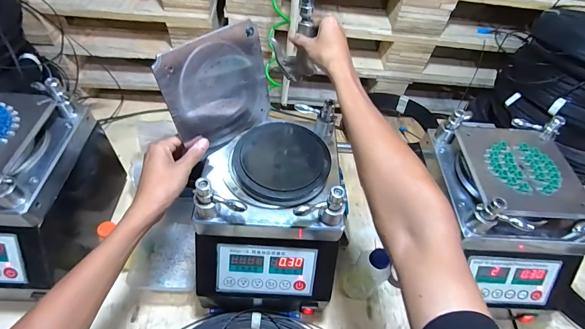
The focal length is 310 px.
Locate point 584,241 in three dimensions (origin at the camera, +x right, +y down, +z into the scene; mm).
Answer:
(443, 118, 473)

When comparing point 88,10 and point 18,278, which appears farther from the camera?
point 88,10

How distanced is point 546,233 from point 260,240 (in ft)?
1.42

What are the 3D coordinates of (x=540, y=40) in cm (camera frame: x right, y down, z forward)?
(54.8, -27.4, 68.8)

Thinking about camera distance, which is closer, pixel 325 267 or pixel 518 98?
pixel 325 267

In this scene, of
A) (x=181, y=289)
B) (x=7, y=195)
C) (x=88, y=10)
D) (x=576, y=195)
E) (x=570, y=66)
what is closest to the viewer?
(x=7, y=195)

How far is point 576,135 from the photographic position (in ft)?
2.25

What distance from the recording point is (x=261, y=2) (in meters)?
0.79

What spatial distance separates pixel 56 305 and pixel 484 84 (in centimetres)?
113.0

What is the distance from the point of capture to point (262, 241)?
485mm

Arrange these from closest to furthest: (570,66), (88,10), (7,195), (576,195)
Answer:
(7,195), (576,195), (570,66), (88,10)

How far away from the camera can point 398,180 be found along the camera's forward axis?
1.063ft

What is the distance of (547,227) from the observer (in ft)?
1.58

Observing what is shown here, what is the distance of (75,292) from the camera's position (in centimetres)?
33.1

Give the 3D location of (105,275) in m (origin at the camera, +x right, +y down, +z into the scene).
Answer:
(-0.214, 0.127, 0.356)

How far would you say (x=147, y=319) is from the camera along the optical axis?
0.56 metres

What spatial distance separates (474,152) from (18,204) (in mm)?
676

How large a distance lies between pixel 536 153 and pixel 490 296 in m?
0.25

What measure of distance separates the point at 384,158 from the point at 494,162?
270 mm

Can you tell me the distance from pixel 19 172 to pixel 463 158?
0.68m

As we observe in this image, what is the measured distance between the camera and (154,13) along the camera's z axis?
80.4cm

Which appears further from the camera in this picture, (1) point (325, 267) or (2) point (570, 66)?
(2) point (570, 66)

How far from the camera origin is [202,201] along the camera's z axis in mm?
414
